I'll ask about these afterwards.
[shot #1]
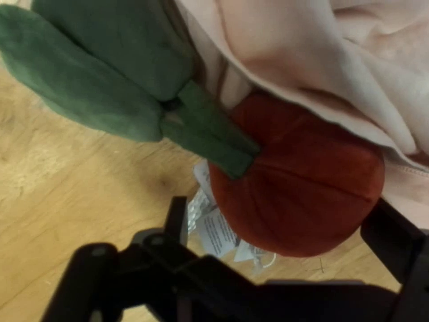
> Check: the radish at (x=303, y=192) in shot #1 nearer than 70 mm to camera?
Nope.
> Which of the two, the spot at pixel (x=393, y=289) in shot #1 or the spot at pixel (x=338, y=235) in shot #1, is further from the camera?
The spot at pixel (x=393, y=289) in shot #1.
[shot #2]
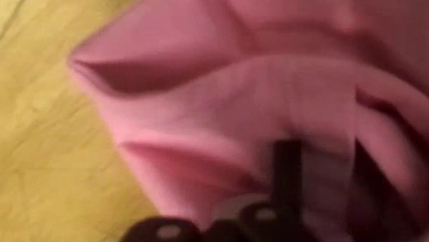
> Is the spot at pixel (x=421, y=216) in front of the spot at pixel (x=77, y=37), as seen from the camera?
Yep.
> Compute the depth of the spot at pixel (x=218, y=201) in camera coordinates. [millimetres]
170 mm.
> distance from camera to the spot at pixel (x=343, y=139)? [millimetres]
154 mm.
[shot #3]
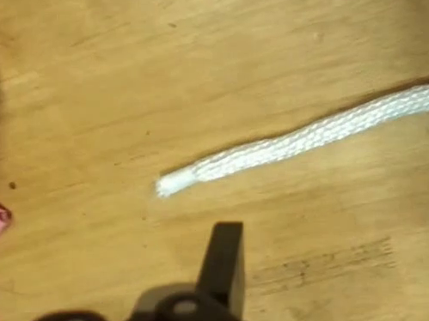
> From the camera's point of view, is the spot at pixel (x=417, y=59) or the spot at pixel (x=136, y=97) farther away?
The spot at pixel (x=136, y=97).
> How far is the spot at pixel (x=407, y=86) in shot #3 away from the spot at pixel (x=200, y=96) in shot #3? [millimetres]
111 mm.
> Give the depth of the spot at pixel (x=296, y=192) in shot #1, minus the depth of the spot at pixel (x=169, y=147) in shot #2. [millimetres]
-36 mm.
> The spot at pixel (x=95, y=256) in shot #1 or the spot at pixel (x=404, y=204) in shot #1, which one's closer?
The spot at pixel (x=95, y=256) in shot #1.
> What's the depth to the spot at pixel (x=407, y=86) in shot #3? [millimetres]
315 mm.
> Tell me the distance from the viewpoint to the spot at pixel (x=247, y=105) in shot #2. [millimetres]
158 mm.
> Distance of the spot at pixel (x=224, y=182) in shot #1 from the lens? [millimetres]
147 mm.
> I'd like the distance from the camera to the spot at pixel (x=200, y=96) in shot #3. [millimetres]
346 mm.
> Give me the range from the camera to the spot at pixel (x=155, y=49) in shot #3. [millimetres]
340 mm.
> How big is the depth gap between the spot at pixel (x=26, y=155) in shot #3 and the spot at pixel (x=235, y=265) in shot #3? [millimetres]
256 mm.
